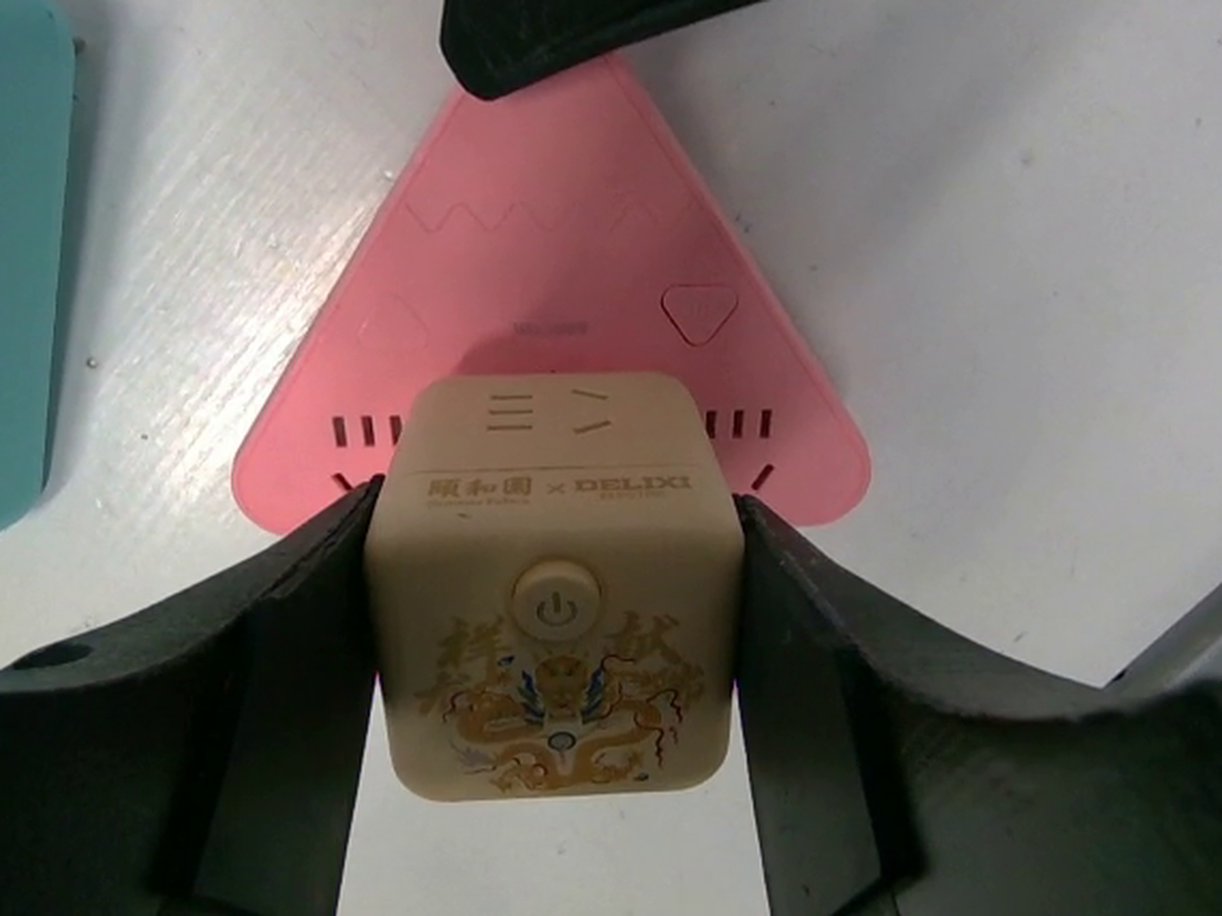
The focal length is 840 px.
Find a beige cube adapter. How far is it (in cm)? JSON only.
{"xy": [555, 542], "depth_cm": 11.6}
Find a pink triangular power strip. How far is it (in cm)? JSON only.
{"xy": [551, 238], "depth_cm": 17.4}
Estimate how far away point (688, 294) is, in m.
0.180
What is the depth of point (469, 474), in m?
0.128
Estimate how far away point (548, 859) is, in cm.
25.9
